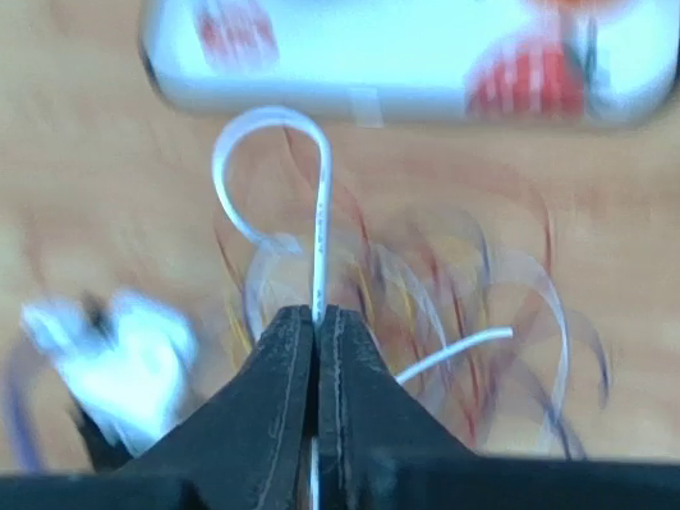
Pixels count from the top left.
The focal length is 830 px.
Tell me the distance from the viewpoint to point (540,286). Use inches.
Approx. 19.3 in.

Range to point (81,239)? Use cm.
Approx. 58.1 cm.

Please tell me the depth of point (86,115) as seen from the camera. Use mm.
Approx. 604 mm.

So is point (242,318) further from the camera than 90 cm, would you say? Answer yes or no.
No.

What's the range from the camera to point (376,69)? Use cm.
Approx. 54.5 cm.

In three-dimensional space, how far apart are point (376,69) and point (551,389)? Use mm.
Approx. 232 mm.

